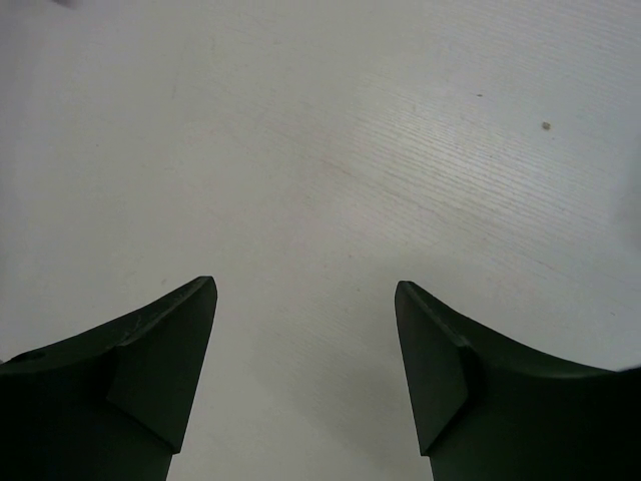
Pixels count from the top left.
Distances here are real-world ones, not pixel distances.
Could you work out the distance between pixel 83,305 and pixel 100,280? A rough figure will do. 38 millimetres
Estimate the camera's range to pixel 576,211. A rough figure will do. 295 millimetres
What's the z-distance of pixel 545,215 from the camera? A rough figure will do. 301 millimetres
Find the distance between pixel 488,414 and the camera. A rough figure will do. 71 millimetres
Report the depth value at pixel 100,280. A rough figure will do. 430 millimetres
